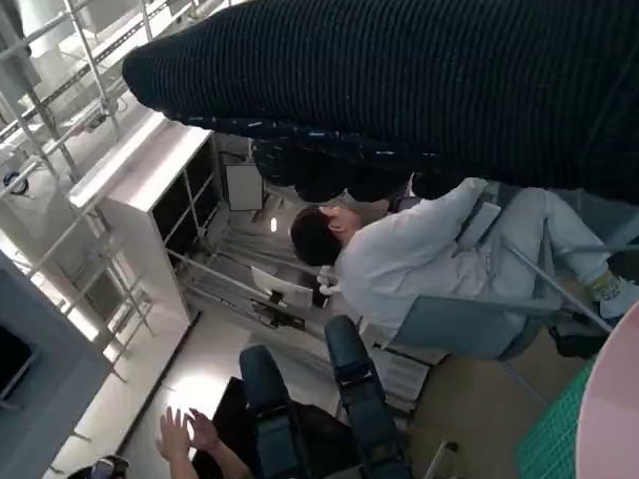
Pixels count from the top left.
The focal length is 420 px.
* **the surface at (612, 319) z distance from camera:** 1.097 m.
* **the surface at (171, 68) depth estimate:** 0.081 m.
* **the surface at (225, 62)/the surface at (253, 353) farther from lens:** The surface at (253, 353).
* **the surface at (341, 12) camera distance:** 0.069 m.
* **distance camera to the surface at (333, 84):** 0.070 m.
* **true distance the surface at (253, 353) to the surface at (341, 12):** 0.120 m.
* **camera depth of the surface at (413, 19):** 0.065 m.
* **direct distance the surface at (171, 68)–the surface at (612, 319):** 1.312 m.
